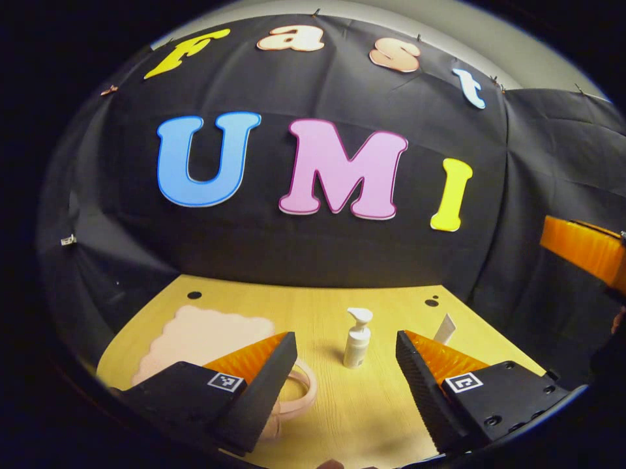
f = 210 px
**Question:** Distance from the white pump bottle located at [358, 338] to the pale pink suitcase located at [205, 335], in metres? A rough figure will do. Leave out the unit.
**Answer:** 0.40

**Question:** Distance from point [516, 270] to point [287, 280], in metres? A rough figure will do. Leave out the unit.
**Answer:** 1.01

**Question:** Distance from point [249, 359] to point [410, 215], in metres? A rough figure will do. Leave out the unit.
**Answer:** 0.66

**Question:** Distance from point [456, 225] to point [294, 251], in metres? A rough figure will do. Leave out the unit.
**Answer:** 0.61

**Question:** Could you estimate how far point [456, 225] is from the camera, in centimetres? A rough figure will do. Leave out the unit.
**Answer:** 67

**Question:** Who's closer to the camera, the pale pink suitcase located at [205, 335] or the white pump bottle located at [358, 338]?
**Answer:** white pump bottle

